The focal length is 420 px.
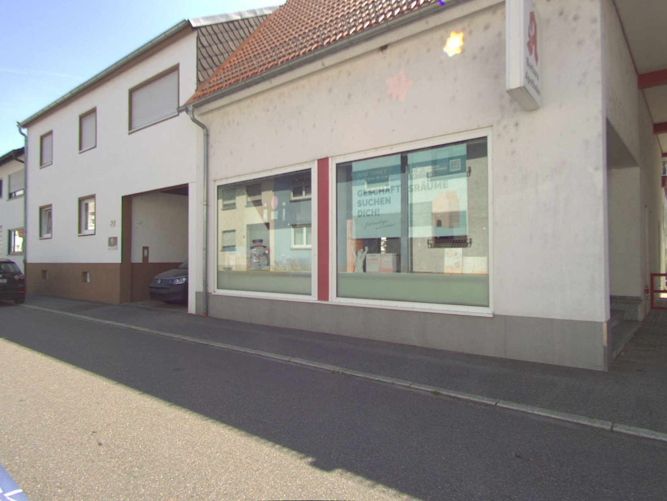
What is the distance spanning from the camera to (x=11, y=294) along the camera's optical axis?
44.8ft

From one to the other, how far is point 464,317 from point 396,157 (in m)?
2.82

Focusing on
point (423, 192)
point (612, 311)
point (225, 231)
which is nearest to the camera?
point (612, 311)

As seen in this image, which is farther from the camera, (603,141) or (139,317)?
(139,317)

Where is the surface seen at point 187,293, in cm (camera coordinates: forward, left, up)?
(1062, 380, -108)

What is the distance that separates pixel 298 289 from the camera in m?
8.53

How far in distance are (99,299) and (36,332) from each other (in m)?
5.24

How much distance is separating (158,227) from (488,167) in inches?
446

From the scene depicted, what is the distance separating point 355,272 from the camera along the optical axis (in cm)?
785

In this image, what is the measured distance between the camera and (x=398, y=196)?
285 inches

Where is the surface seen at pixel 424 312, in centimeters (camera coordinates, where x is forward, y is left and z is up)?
(678, -145, -96)

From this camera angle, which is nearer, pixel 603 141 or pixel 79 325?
pixel 603 141

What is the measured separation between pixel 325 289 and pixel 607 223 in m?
4.54

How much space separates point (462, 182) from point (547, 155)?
1.19 meters

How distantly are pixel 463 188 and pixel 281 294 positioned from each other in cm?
422

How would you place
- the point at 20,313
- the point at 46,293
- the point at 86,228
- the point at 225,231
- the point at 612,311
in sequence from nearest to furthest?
1. the point at 612,311
2. the point at 225,231
3. the point at 20,313
4. the point at 86,228
5. the point at 46,293

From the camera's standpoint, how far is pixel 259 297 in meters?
9.15

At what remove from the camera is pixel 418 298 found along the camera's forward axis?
7007 mm

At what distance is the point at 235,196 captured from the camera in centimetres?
1057

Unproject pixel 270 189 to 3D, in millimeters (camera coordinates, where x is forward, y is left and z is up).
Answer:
(11713, 1786, 1670)

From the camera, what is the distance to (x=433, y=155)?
687 cm

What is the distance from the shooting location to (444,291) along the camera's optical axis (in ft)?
22.1
